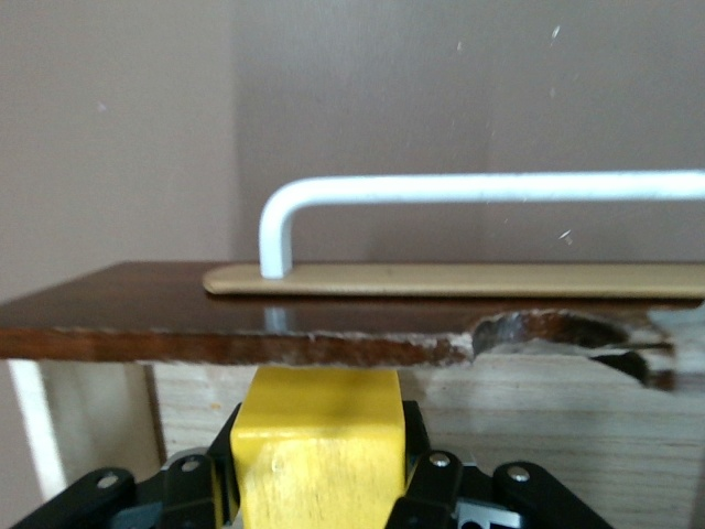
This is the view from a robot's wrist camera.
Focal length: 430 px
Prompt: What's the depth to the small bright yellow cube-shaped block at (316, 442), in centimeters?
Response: 12.1 cm.

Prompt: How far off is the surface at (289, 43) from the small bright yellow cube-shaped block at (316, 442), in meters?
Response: I get 0.234 m.

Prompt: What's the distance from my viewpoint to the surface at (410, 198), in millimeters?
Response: 124 mm or so.

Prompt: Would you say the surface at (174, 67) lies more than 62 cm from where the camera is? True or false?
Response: false

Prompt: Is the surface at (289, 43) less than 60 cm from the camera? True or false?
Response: true

